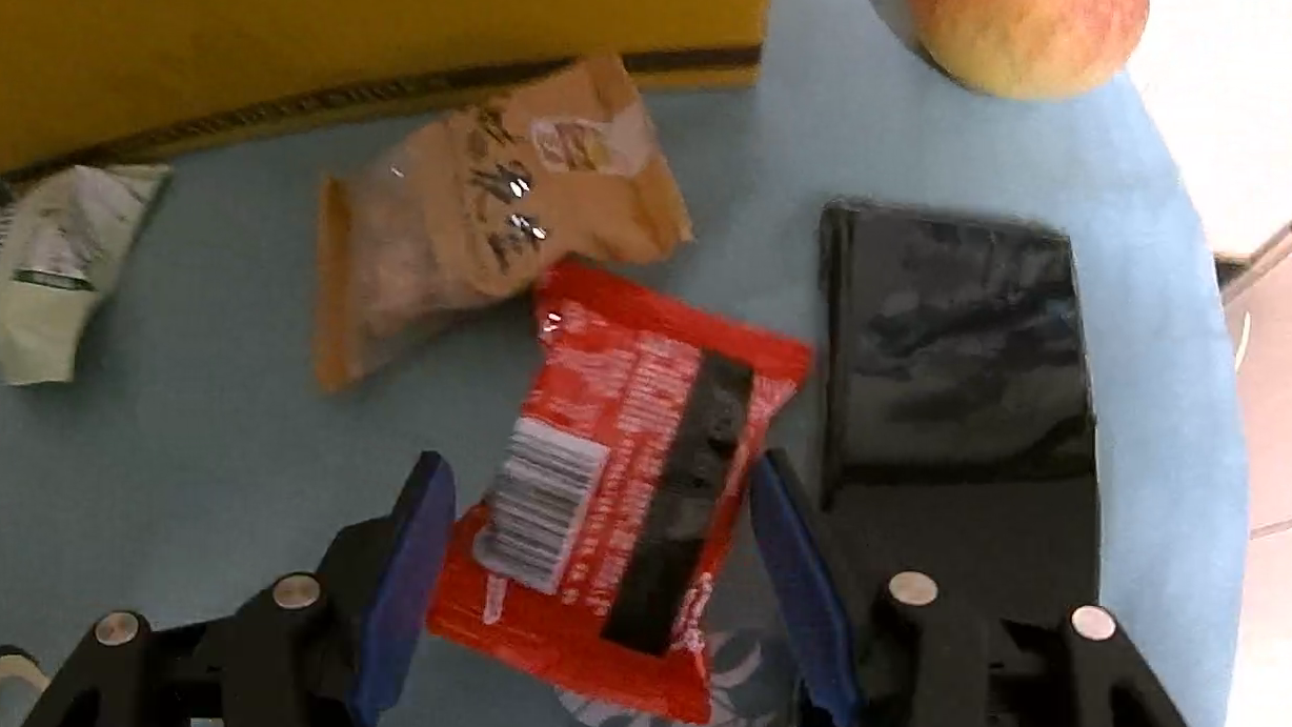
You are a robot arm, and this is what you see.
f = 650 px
Taking the top-left corner as the origin, which would have the maximum y pixel coordinate, the black phone or the red snack packet located at x=623, y=498?
The red snack packet
Would a robot that believes the pale green packet located at x=57, y=266 is further right than the red snack packet located at x=623, y=498 in this view be mistaken?
Yes
Taking error as where the robot ended minus where it should be, in image x increasing rightward: if it should be at the pale green packet located at x=57, y=266 but ended at the red snack packet located at x=623, y=498, is the error negative or positive?
Positive
Suppose the robot wants the black phone to leave its view as fast as possible. Should it rotate the camera right or left?
Left
Looking at this photo directly, which side of the picture is the black phone on, right or left?
Right
